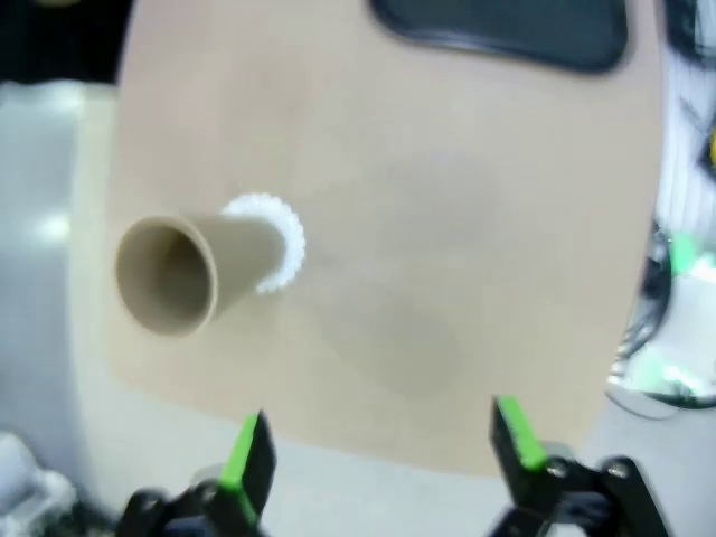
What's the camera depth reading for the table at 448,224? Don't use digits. Thirty-six centimetres
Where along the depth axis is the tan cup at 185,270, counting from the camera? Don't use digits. Thirty-three centimetres
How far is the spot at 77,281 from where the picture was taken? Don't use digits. One hundred thirty-nine centimetres
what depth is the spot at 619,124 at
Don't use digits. Thirty-one centimetres
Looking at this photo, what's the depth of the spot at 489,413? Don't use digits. Thirty-nine centimetres
